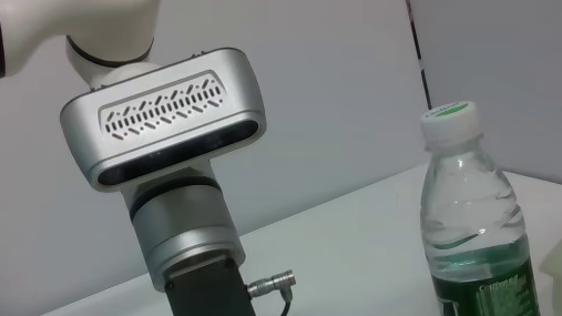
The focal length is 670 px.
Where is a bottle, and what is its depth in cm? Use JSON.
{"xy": [480, 288], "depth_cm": 39.3}
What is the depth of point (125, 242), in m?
0.841
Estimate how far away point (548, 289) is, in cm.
52.3
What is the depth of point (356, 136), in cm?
88.1
